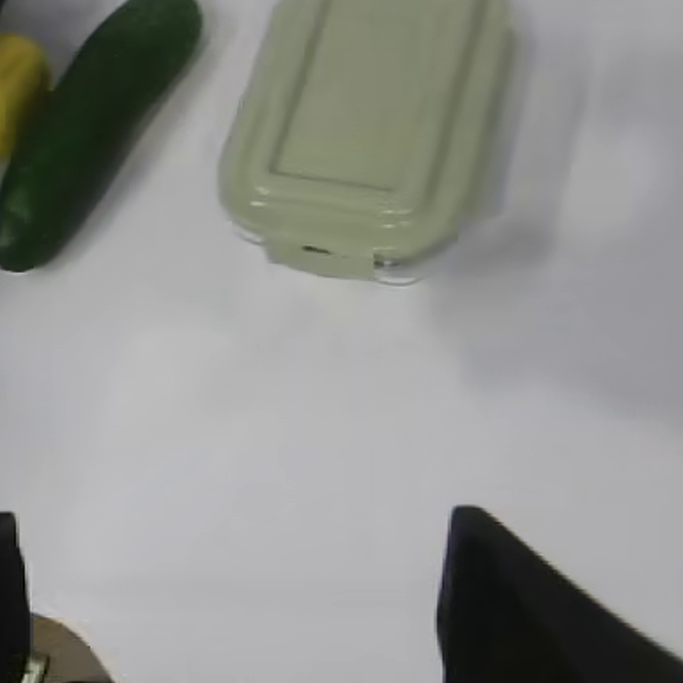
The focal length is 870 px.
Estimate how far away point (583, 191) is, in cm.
38.0
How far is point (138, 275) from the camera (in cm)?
41.5
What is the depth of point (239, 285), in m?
0.401
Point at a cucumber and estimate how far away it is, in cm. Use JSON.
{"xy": [76, 140], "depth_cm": 40.9}
